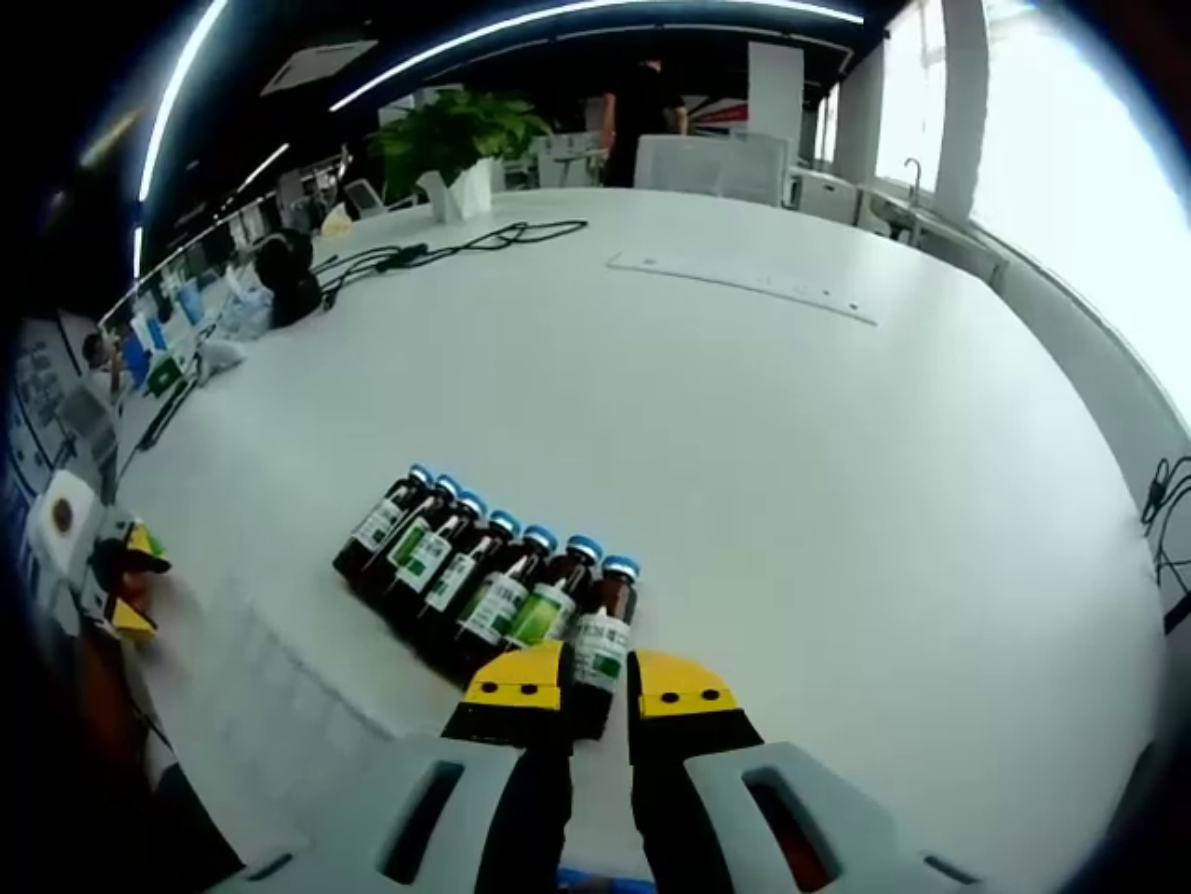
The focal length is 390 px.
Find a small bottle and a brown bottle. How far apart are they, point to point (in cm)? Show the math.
Small bottle: pixel (544, 619), depth ≈ 12.9 cm
Brown bottle: pixel (378, 576), depth ≈ 14.1 cm
Offset in the image plane ≈ 7.6 cm
Depth offset = 14.1 − 12.9 = 1.2 cm
Total distance = √(offset in the image plane² + depth offset²) = √(7.6² + 1.2²) = 7.7 cm
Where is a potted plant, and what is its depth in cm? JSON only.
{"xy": [449, 138], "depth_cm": 51.0}
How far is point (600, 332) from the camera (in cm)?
29.4
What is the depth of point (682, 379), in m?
0.248
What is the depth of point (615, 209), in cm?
63.6
